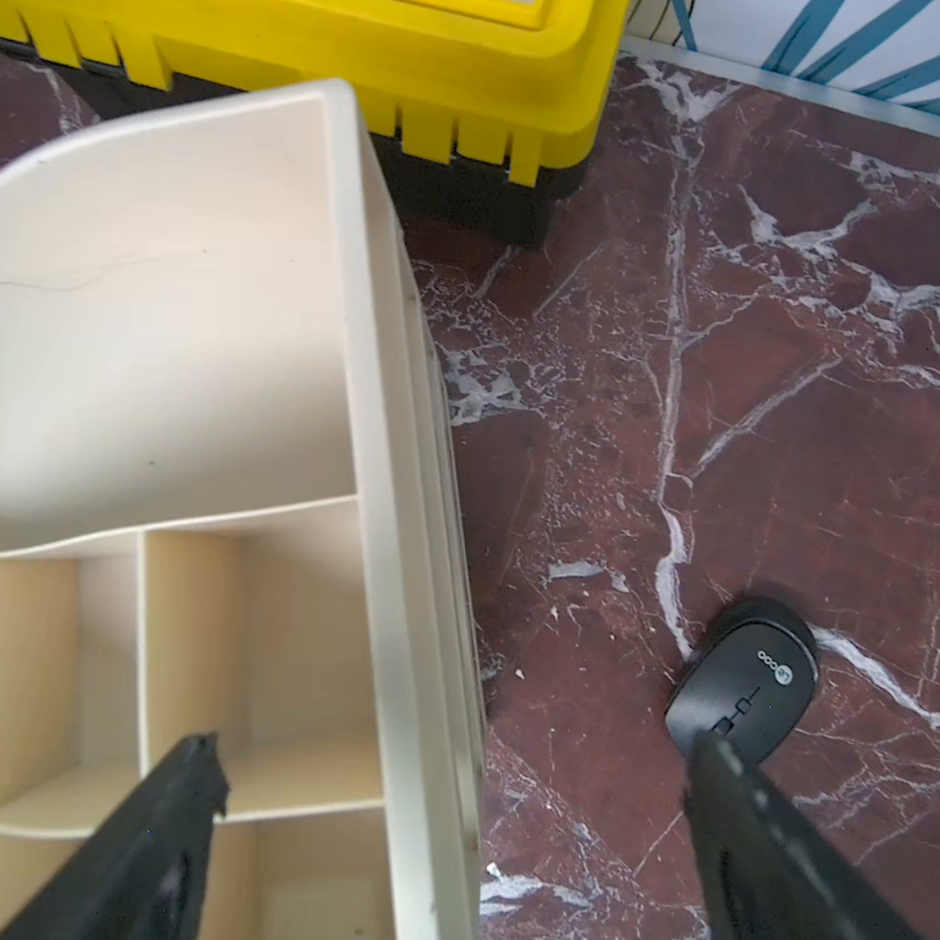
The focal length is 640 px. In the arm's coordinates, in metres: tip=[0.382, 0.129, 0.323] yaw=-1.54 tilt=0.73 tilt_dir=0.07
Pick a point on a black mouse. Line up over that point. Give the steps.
Black mouse: at (745, 690)
Spot straight below the gripper: (459, 719)
Offset right in the image ≈ 0.152 m
Offset up in the image ≈ -0.026 m (as if seen from straight overhead; perspective puts the point's pixel above the landing spot)
Image right, in the arm's axes = (cos(yaw), sin(yaw)) = (cos(-1.54), sin(-1.54)) = (0.031, -1.000)
Image up, in the arm's axes = (-sin(yaw), cos(yaw)) = (1.000, 0.031)
Move = offset right * image right + offset up * image up = 0.152 * (0.031, -1.000) + (-0.026) * (1.000, 0.031) = (-0.021, -0.153) m
Target = tip + move = (0.382, 0.129) + (-0.021, -0.153) = (0.361, -0.024) m
Distance to move = sqrt((-0.021)^2 + (-0.153)^2) = 0.154 m
Lined up before the move (within 0.02 m)? 0.154 >= 0.02, so no
